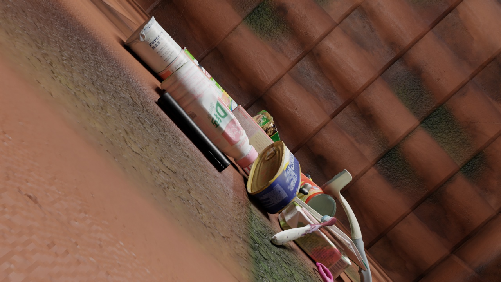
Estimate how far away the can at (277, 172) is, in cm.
57.5
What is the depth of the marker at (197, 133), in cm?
49.0
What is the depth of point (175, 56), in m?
0.647
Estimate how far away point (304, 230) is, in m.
0.490
